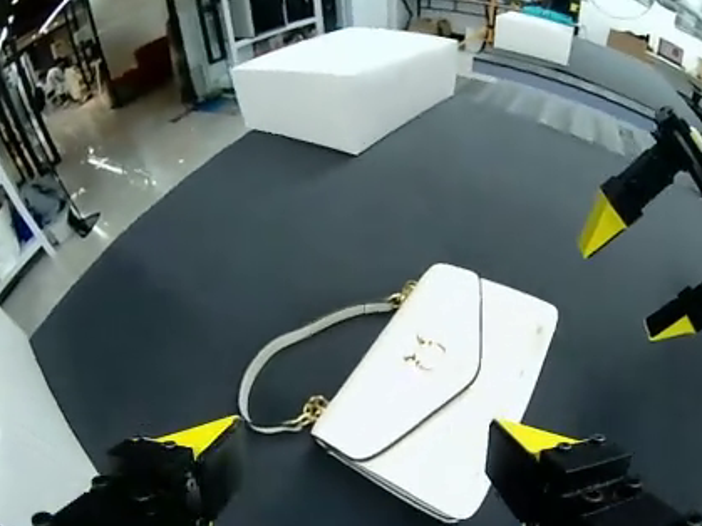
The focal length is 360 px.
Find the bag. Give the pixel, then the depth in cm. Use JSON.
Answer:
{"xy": [433, 381], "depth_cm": 24.5}

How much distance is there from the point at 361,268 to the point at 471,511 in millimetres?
285

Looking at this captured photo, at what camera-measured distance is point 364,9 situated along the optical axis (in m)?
3.830

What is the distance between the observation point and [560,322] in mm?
333

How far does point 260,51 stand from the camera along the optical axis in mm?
3192

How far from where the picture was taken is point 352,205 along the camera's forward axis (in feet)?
1.613

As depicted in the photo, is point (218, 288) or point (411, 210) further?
point (411, 210)

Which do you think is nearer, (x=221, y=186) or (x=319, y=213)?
(x=319, y=213)

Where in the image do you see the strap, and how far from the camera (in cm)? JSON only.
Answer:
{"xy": [250, 379], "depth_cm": 32.2}

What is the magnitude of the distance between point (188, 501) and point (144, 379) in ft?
1.120

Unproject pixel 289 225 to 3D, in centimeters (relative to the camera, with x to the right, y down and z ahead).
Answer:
(-8.4, -5.2, 47.5)

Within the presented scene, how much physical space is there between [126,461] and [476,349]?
251mm

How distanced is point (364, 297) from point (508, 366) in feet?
0.575

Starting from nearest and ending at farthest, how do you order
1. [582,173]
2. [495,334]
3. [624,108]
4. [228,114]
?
[495,334] < [582,173] < [624,108] < [228,114]

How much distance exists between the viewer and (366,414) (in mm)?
236

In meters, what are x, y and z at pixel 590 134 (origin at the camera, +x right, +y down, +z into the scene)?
(0.544, -0.314, 0.646)

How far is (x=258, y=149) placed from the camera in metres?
0.639

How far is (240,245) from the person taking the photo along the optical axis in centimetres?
45.8

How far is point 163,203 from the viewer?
0.559 metres
